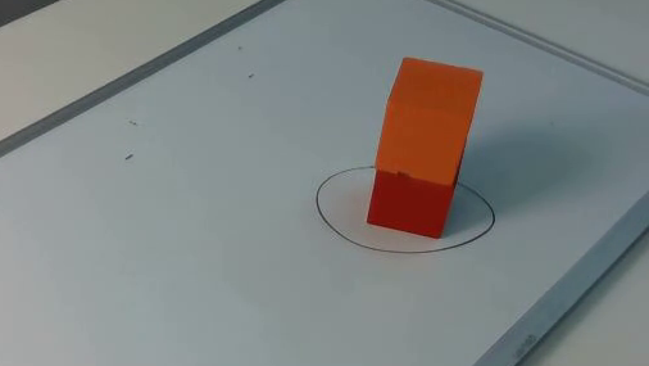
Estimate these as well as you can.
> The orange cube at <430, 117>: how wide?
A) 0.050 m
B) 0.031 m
A)
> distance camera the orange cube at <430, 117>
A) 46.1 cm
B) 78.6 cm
A)
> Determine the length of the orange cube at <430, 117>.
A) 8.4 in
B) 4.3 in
B)
